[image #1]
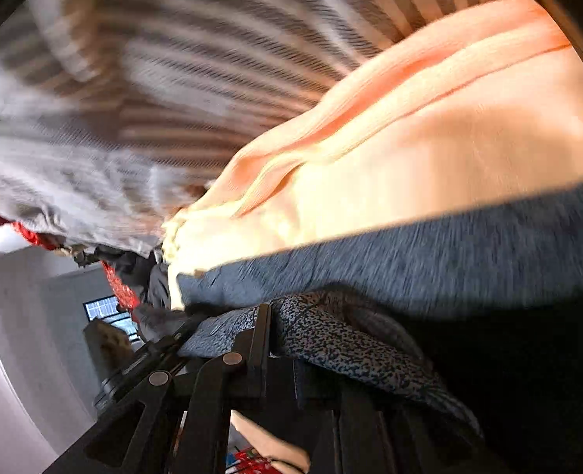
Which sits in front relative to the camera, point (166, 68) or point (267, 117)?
Point (166, 68).
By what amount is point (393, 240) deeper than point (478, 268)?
Roughly 3.4cm.
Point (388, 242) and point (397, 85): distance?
Roughly 8.2cm.
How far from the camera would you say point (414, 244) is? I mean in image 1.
Roughly 9.8cm.
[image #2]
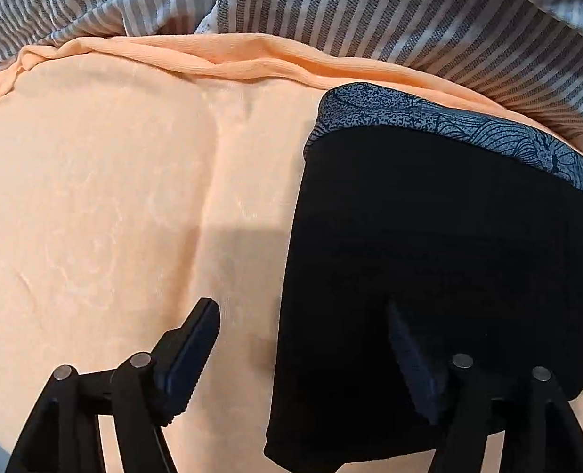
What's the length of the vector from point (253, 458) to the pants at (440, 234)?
Roughly 20.0cm.
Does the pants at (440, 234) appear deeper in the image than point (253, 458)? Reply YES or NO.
NO.
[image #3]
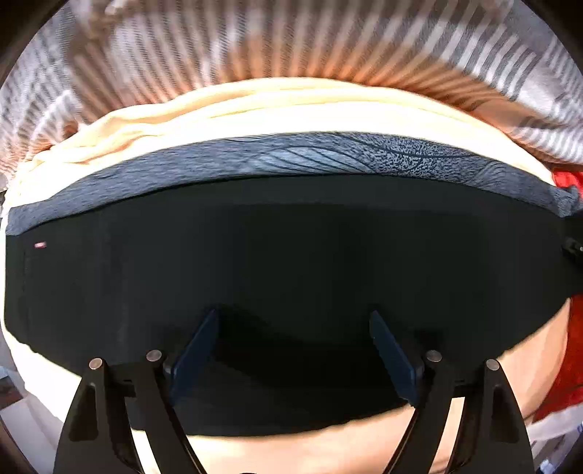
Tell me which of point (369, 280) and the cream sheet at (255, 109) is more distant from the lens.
Point (369, 280).
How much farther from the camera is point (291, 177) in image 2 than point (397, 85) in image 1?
11.6cm.
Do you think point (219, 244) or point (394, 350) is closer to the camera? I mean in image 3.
Point (394, 350).
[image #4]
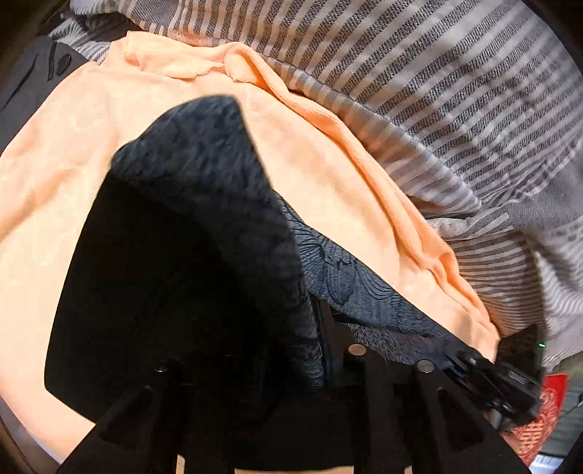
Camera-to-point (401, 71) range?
Roughly 7.3cm.
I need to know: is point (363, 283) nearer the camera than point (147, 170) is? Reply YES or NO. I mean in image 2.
YES.
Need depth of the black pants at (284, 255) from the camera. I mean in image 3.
Roughly 11.6cm.
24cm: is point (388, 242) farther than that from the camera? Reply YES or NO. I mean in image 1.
NO.
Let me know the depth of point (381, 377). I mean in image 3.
Roughly 10.1cm.
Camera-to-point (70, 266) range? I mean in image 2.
Roughly 17.9cm.
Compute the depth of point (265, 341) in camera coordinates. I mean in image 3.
Roughly 10.8cm.
